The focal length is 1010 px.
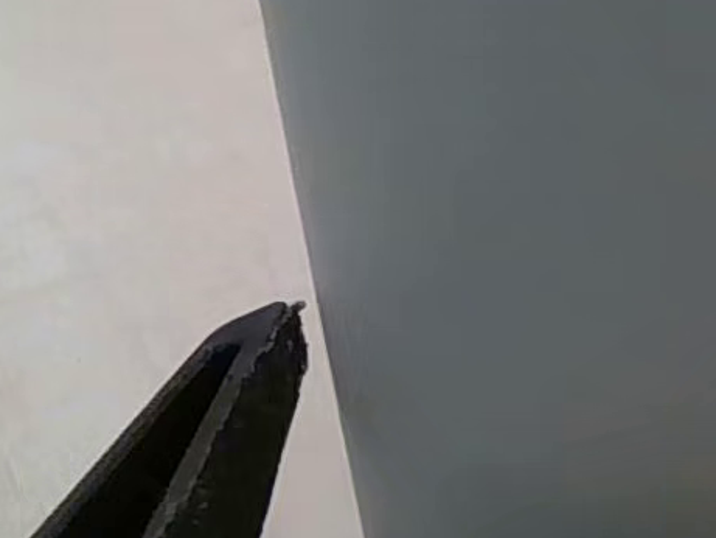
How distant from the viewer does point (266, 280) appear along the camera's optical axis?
0.230 metres

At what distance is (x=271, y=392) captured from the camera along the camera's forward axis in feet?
0.387

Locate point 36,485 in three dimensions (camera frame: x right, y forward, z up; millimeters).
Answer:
(-54, 185, -38)

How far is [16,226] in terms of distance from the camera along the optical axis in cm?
25.3

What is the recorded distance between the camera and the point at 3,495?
0.601ft

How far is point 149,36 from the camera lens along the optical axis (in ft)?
1.108

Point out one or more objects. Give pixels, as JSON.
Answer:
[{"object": "cup", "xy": [660, 274]}]

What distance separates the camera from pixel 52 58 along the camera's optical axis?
0.326 m

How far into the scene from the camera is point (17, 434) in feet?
0.641

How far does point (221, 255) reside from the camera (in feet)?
0.785

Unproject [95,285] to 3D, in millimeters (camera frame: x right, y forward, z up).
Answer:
(-54, 233, -4)
